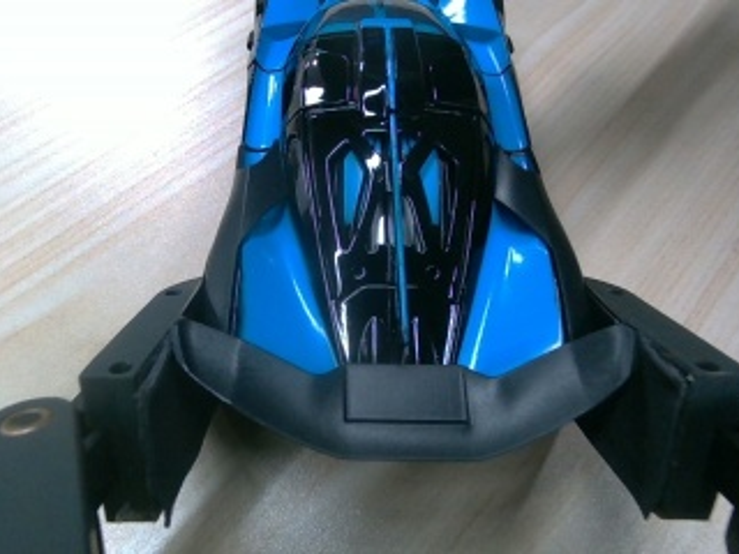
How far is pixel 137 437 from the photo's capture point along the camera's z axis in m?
0.061

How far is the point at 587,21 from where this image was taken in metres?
0.173

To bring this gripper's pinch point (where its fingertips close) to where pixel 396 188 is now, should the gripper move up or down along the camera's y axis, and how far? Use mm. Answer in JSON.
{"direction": "up", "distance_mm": 22}

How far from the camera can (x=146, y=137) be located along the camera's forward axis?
0.137 metres

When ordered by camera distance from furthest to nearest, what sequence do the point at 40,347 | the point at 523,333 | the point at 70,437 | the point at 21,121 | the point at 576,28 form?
1. the point at 576,28
2. the point at 21,121
3. the point at 40,347
4. the point at 523,333
5. the point at 70,437

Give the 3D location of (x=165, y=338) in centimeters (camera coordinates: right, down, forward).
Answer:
(-2.9, 0.9, 6.9)

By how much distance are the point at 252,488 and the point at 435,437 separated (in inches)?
1.91

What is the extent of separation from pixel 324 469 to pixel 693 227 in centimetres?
10.9

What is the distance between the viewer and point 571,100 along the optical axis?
0.502ft

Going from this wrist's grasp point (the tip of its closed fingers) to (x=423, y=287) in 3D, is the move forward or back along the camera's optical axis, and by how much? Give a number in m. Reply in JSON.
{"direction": "back", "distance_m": 0.038}

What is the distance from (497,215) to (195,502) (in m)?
0.076

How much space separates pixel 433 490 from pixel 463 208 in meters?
0.053

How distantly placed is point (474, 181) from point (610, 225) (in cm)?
6.3

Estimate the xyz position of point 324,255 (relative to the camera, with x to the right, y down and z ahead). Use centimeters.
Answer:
(-0.7, -0.3, 7.8)

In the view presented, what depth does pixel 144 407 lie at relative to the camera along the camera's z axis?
60mm

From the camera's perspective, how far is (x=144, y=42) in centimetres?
15.8

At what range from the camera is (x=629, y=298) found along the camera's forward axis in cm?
8.3

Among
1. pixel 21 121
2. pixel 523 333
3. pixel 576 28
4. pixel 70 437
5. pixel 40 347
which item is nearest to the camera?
pixel 70 437

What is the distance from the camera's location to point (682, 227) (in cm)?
13.1

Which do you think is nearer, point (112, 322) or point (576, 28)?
point (112, 322)

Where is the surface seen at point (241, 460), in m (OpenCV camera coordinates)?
(-0.025, 0.036, 0.096)

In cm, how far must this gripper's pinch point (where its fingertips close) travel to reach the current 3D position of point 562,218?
5.4

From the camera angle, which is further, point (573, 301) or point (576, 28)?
point (576, 28)

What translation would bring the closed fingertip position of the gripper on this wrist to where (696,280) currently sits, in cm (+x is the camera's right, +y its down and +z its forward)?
(7.5, -0.7, 0.9)

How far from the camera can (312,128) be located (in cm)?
8.7

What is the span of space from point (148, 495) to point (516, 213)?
69 millimetres

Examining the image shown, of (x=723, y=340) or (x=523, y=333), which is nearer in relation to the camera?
(x=523, y=333)
